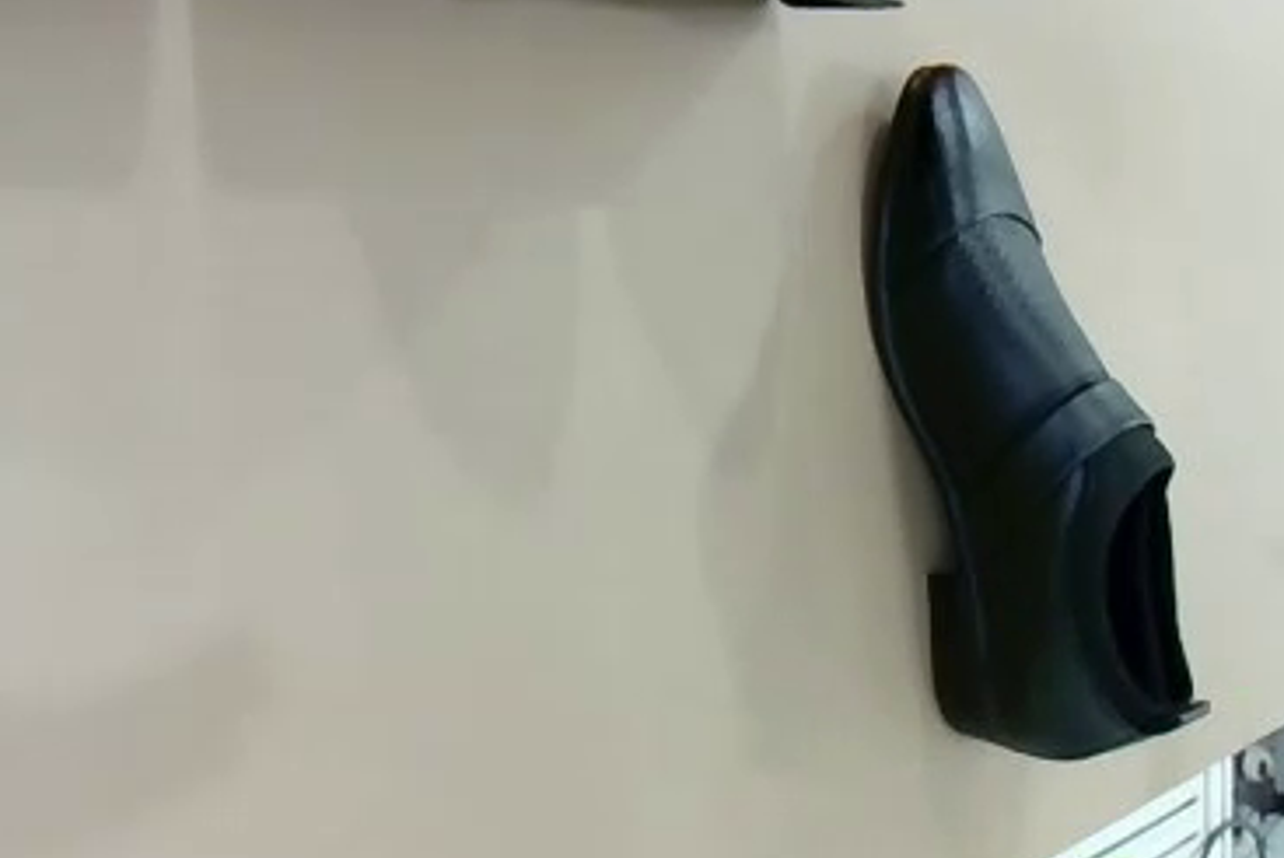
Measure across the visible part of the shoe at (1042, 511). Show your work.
Actual size ≈ 26.8 cm
Opposite edges: (965, 76), (1086, 755)
Size in the image = sqrt((1086 - 965)^2 + (755 - 76)^2) = 690 px
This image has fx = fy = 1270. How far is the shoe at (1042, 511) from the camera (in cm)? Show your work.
Distance = focal length * actual size / size in the image = 1270 * 26.8 / 690 = 49.3 cm
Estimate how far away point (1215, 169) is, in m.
0.669
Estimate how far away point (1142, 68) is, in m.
0.616
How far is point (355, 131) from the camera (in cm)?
33.9
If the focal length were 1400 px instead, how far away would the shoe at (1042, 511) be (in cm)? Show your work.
Distance = focal length * actual size / size in the image = 1400 * 26.8 / 690 = 54.4 cm
